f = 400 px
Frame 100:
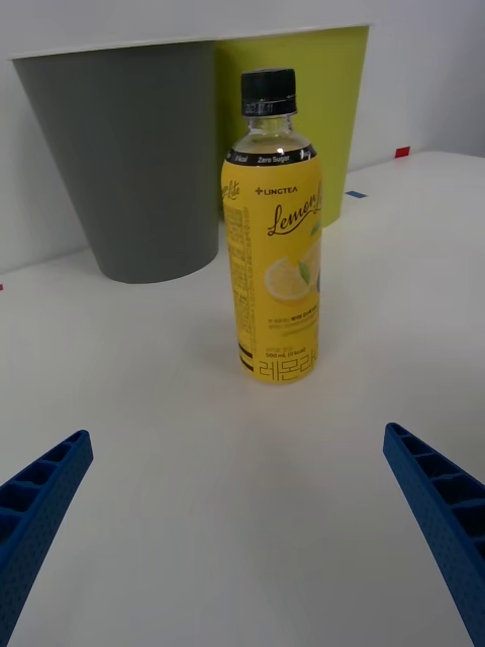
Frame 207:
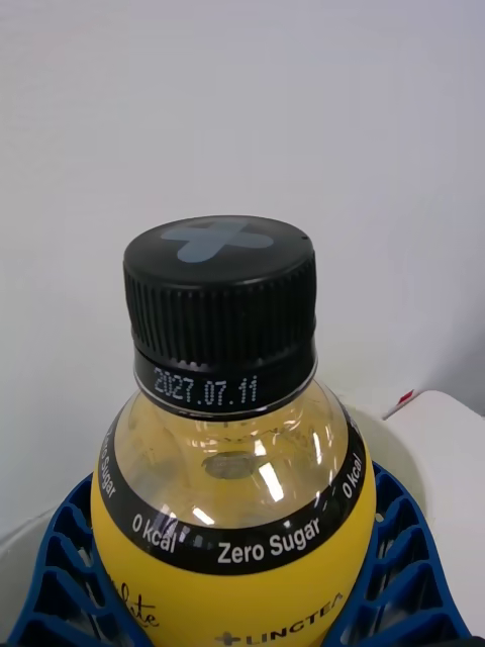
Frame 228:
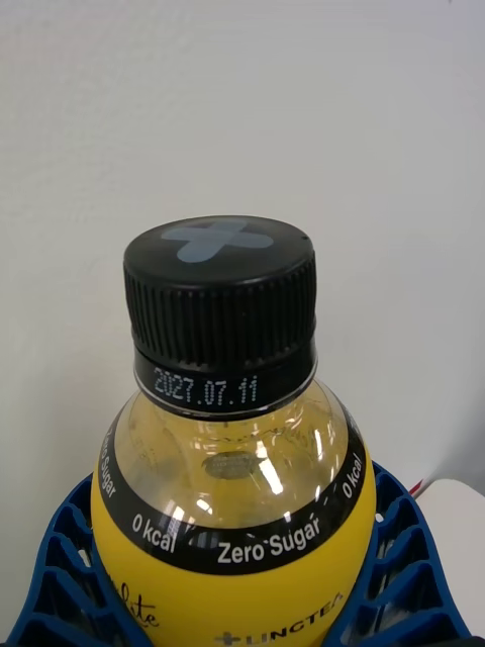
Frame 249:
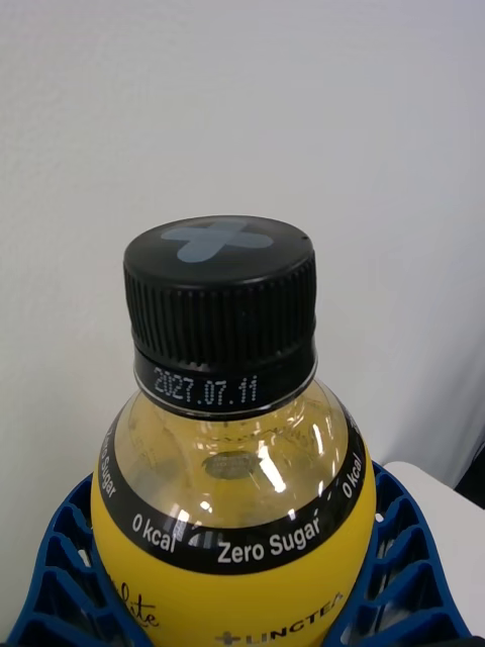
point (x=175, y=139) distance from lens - 16.8 cm
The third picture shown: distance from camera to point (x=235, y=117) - 15.2 cm
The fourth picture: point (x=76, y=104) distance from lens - 13.8 cm
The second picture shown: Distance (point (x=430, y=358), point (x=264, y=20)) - 62.4 cm
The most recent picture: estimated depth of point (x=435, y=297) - 46.5 cm
